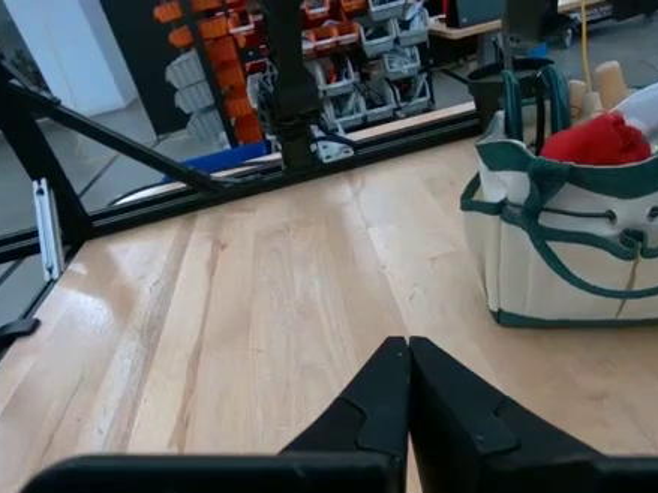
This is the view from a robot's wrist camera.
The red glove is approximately 28 mm in width.
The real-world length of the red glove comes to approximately 57 mm.
